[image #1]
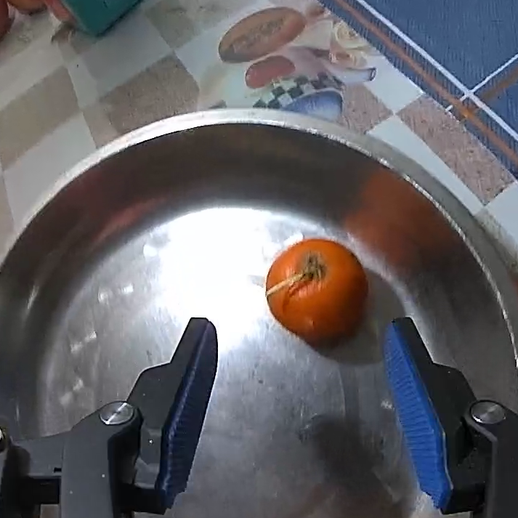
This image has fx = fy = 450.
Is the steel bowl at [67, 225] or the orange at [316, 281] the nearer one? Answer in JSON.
{"estimate": "orange"}
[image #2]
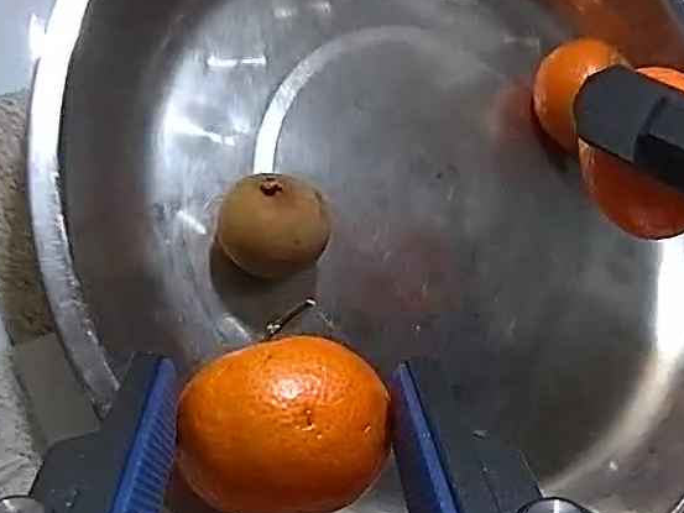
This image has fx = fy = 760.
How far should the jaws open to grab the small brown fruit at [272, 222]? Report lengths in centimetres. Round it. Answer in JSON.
{"estimate_cm": 3}
